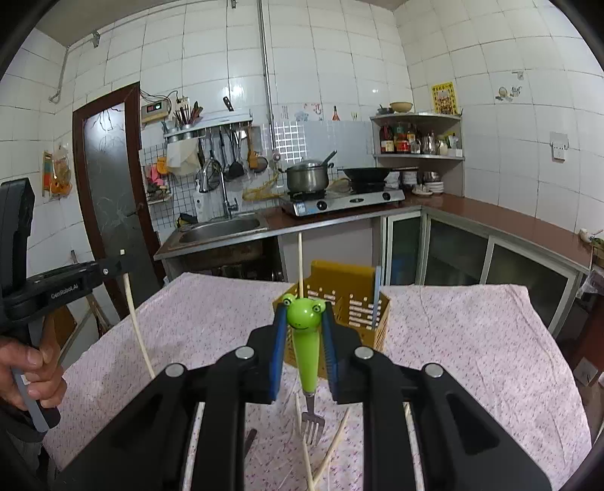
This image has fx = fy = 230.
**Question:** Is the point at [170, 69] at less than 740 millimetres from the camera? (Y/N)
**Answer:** N

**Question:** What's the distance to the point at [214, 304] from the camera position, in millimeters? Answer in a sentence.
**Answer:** From the lens, the point at [214, 304] is about 549 millimetres away.

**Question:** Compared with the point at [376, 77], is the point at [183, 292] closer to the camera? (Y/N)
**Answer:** Y

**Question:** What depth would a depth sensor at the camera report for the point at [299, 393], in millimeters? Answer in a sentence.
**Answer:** The depth at the point at [299, 393] is 305 millimetres.

